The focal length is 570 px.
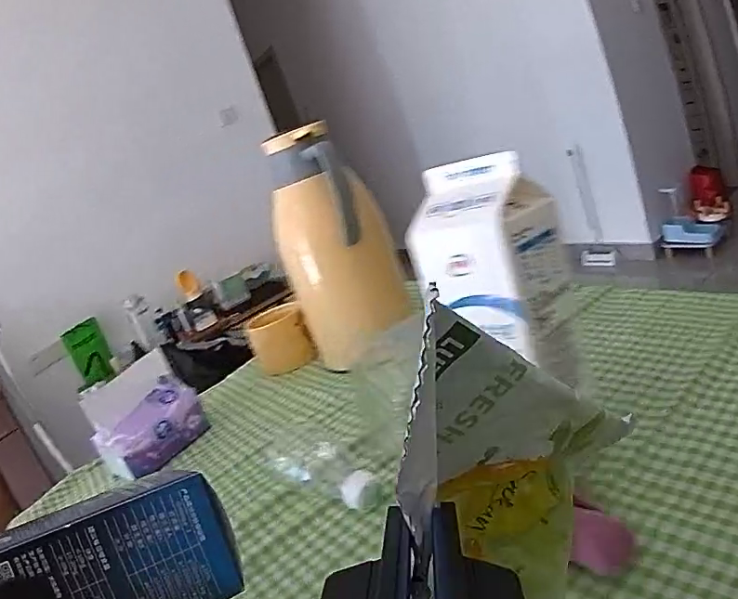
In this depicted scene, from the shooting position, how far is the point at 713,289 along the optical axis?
2221 millimetres

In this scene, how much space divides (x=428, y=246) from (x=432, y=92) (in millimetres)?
3374

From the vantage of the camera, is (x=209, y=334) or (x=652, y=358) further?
(x=209, y=334)

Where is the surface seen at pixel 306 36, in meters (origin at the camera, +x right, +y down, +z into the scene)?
(-0.511, -2.030, 4.079)

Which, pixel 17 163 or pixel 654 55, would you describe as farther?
pixel 654 55

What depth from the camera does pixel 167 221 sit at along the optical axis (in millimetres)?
2753

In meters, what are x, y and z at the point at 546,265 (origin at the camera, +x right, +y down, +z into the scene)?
(0.113, -0.024, 0.358)

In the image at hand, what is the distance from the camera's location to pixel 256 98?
3.012 metres

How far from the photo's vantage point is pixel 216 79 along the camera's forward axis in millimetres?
2867

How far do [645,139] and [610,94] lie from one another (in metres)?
0.357

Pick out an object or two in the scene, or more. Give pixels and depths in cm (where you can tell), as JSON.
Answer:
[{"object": "clear plastic bottle", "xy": [334, 475]}, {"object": "crinkled snack bag", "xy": [492, 447], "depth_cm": 15.3}]

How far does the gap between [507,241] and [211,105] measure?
2.873 m

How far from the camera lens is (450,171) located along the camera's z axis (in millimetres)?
373

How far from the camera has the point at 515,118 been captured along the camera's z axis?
3084 millimetres

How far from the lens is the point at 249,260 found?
118.87 inches

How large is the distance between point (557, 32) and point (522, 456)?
3000 mm

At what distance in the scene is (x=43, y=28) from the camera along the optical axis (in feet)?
7.511

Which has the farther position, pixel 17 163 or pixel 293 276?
pixel 17 163
